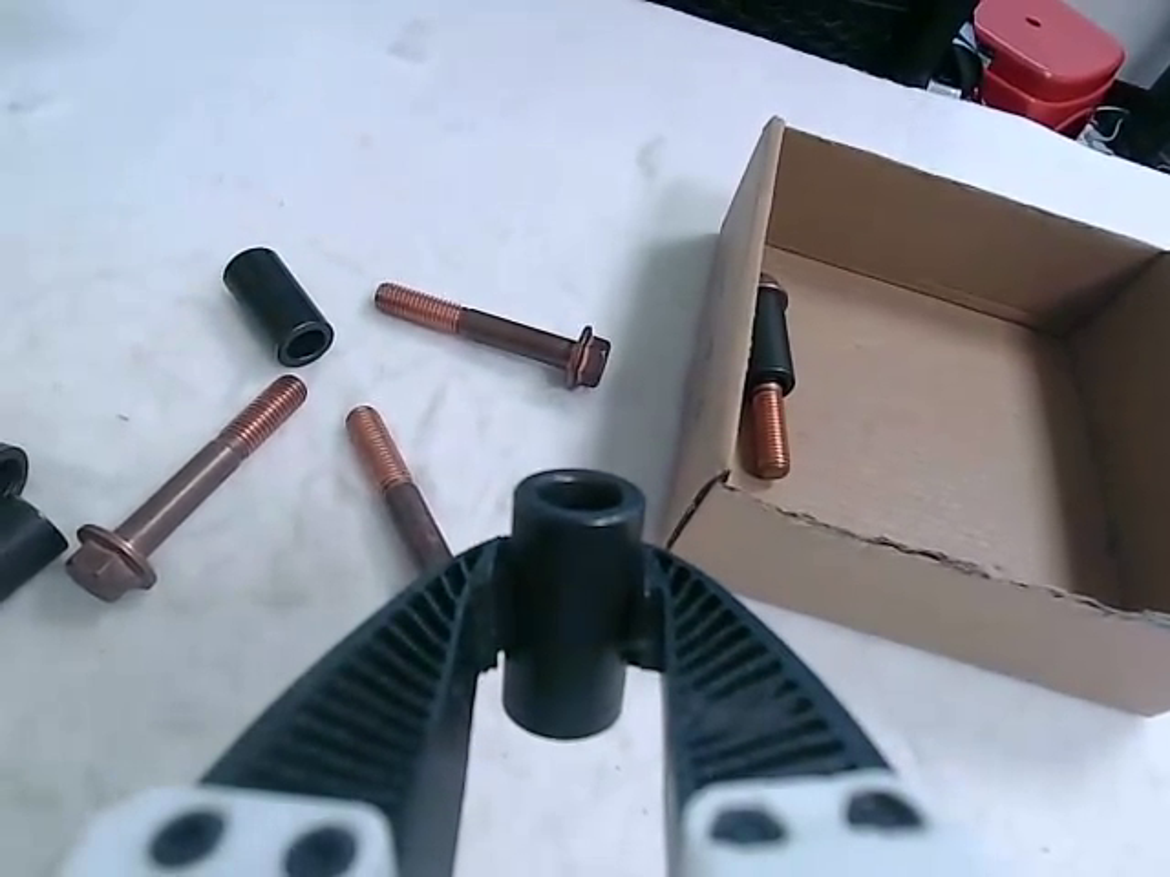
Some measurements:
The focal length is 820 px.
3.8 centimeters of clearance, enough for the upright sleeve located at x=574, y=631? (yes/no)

Yes.

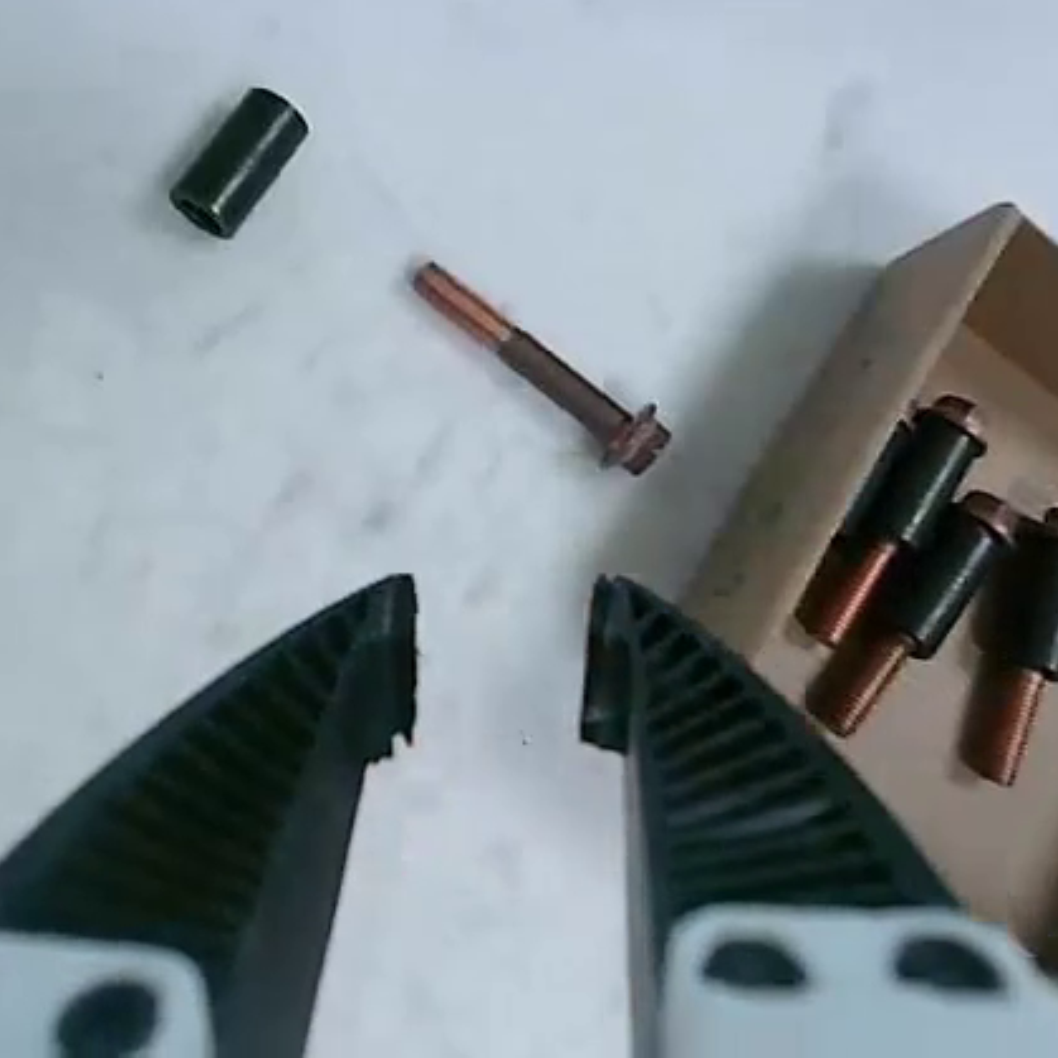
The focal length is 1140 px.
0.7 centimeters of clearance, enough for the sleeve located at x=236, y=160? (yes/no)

No.

